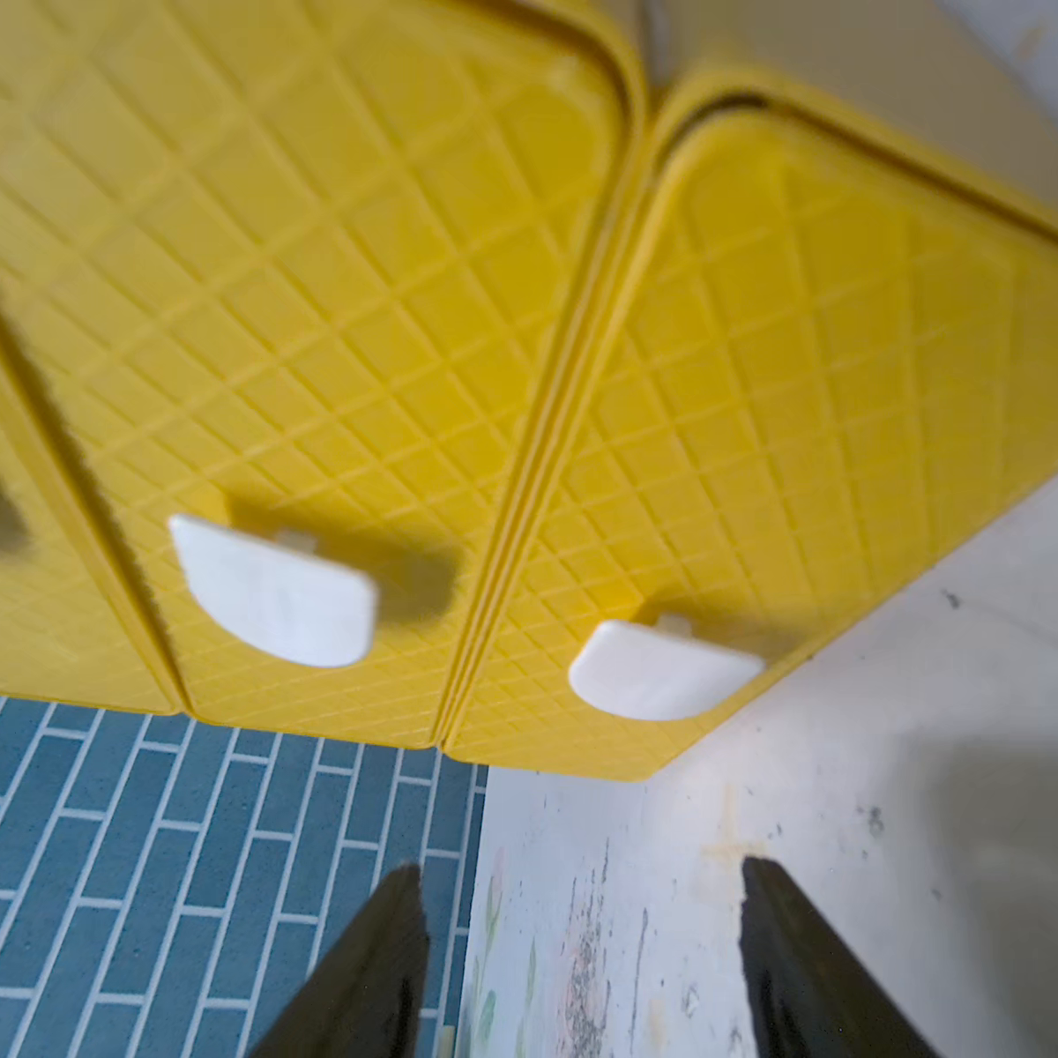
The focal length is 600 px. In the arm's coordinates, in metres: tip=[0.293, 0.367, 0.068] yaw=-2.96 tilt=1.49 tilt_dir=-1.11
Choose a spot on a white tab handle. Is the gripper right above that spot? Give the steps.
White tab handle: pixel (276, 590)
Spot straight below the gripper: (883, 926)
Error right in the picture ≈ 0.012 m (as if seen from straight overhead; perspective puts the point's pixel left of the landing spot)
Error up in the picture ≈ 0.035 m
Picture right, in the arm's axes = (cos(yaw), sin(yaw)) = (cos(-2.96), sin(-2.96)) = (-0.984, -0.181)
Picture up, in the arm's axes = (-sin(yaw), cos(yaw)) = (0.181, -0.984)
Move = error right × picture right + error up × picture up = 0.012 × (-0.984, -0.181) + 0.035 × (0.181, -0.984) = (-0.005, -0.037) m
Goal = tip + move = (0.293, 0.367) + (-0.005, -0.037) = (0.288, 0.330) m
Length of the move = √((-0.005)² + (-0.037)²) = 0.037 m
Lined up (within 0.02 m)? 0.037 ≥ 0.02, so no
